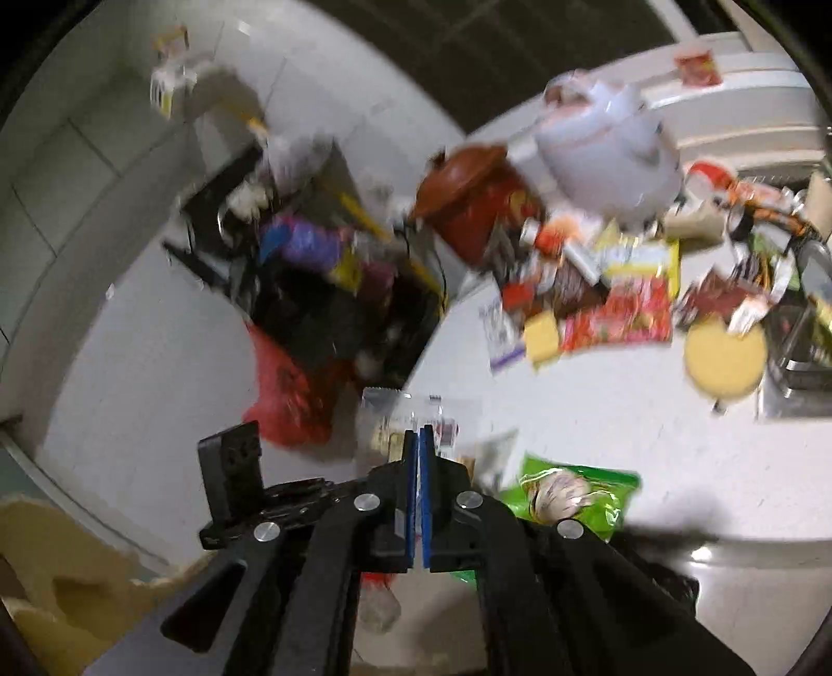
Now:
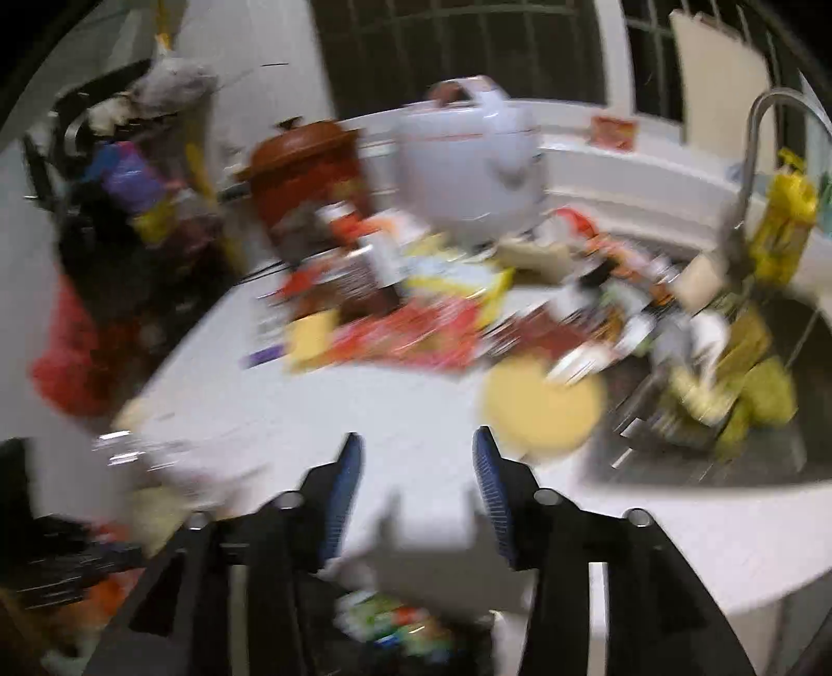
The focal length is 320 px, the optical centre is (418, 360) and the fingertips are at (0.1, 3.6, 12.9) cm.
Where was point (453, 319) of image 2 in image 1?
[649, 297]
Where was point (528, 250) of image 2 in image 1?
[685, 222]
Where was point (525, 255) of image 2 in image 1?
[684, 227]
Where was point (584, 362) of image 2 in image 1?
[750, 313]
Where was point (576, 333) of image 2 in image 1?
[741, 287]
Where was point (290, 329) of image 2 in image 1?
[521, 334]
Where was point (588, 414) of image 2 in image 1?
[759, 356]
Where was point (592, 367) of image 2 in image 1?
[757, 316]
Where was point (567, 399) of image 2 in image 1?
[743, 347]
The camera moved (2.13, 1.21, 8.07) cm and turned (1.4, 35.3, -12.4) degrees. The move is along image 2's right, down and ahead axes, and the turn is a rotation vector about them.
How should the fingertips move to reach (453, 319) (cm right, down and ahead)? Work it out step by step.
Match in image 1: (649, 297)
Lens distortion: too large to triangulate
Depth ~ 27.6 cm
Right of the camera = (x - centre x) * depth / focal length = (453 - 418) * 27.6 / 320 = 3.0 cm
Down from the camera = (y - centre y) * depth / focal length = (319 - 360) * 27.6 / 320 = -3.5 cm
From the fingertips = (right, down, depth) - fingertips = (3.0, -3.5, 27.6) - (0.1, 3.6, 12.9) = (2.9, -7.1, 14.7) cm
Between the fingers? no
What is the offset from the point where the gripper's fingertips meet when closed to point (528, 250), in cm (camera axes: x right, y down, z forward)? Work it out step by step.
Match in image 1: (685, 222)
Lens distortion: too large to triangulate
Depth ~ 29.2 cm
Right of the camera ~ 10.9 cm
Down from the camera ~ -11.0 cm
From the fingertips = (right, down, depth) - fingertips = (10.9, -11.0, 29.2) - (0.1, 3.6, 12.9) = (10.8, -14.6, 16.3) cm
Between the fingers? no
